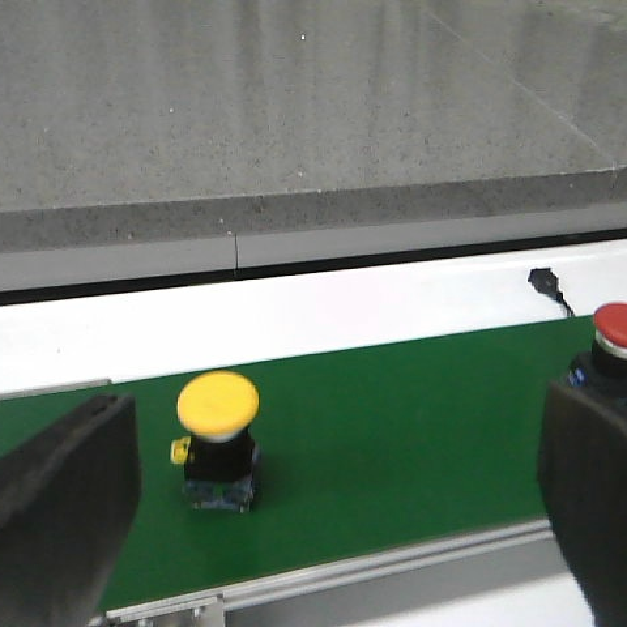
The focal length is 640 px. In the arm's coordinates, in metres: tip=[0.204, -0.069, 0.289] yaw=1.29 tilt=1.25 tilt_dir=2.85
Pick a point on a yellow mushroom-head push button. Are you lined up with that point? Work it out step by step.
Yellow mushroom-head push button: pixel (217, 436)
Going straight down, the gripper lands: below the picture
Offset right in the picture ≈ -0.048 m
Offset up in the picture ≈ 0.134 m
Picture right, in the arm's axes = (cos(yaw), sin(yaw)) = (cos(1.29), sin(1.29)) = (0.277, 0.961)
Picture up, in the arm's axes = (-sin(yaw), cos(yaw)) = (-0.961, 0.277)
Move = offset right × picture right + offset up × picture up = -0.048 × (0.277, 0.961) + 0.134 × (-0.961, 0.277) = (-0.142, -0.009) m
Goal = tip + move = (0.204, -0.069) + (-0.142, -0.009) = (0.062, -0.078) m
Distance to move = √((-0.142)² + (-0.009)²) = 0.142 m
Lined up (within 0.02 m)? 0.142 ≥ 0.02, so no
